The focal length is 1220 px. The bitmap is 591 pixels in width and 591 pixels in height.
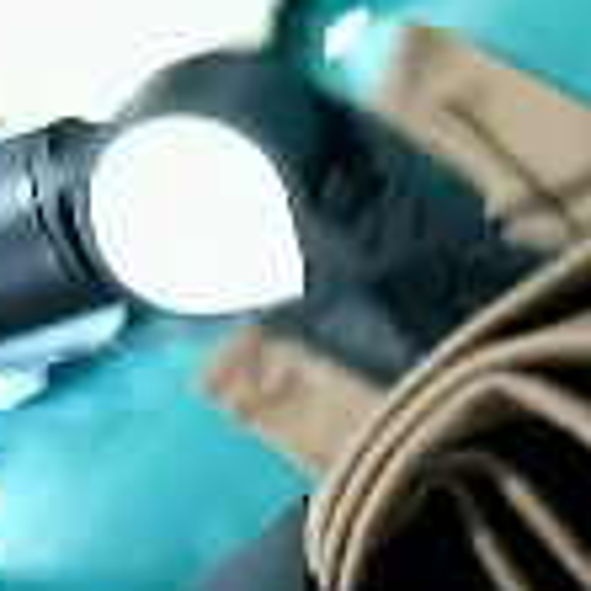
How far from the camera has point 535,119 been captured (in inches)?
19.83

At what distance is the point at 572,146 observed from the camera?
1.603 ft

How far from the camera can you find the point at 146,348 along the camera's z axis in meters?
0.640

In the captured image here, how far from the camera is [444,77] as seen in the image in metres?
0.540

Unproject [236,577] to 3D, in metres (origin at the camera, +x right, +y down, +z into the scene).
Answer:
(-0.007, 0.032, 0.137)

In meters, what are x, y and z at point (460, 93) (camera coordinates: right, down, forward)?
(0.071, -0.087, 0.533)

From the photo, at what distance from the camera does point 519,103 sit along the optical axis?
0.511 meters

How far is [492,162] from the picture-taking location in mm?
509

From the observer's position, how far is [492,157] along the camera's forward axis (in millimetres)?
511

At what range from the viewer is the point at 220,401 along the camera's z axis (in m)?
0.589

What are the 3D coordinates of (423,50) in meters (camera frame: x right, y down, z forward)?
(0.057, -0.109, 0.552)

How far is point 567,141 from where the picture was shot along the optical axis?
0.491 metres
